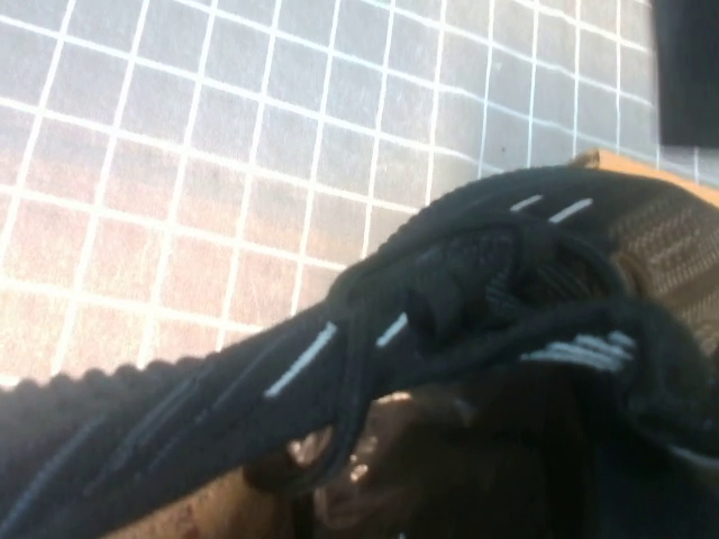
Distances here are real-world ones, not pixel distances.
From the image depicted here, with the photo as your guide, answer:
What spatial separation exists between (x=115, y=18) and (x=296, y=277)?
18.4 centimetres

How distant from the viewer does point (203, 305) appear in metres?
0.376

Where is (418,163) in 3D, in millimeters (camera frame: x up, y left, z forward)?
(76, -46, 452)

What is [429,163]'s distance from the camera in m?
0.455

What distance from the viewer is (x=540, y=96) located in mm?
507

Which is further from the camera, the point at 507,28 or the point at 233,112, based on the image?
the point at 507,28

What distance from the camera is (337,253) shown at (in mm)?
414

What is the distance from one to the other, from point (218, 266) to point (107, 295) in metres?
0.061

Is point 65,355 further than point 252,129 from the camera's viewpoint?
No

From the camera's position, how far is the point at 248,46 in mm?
426

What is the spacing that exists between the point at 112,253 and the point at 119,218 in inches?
0.79

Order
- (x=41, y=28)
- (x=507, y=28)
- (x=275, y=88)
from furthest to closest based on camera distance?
(x=507, y=28)
(x=275, y=88)
(x=41, y=28)

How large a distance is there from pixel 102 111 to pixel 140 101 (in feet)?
0.073

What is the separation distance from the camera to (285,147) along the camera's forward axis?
419 mm

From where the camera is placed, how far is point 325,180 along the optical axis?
42.3cm

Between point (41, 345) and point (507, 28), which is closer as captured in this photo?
point (41, 345)

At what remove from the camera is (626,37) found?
0.558 m

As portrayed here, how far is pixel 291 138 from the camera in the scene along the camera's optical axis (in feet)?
1.383

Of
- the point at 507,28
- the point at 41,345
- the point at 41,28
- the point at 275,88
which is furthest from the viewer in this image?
the point at 507,28

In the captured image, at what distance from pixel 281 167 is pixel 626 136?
11.20 inches

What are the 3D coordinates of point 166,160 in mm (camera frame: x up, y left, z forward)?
(67, 105, 389)

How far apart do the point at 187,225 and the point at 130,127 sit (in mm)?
64

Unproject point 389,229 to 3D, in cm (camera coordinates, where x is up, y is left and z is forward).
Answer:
(3.0, -2.5, 43.1)
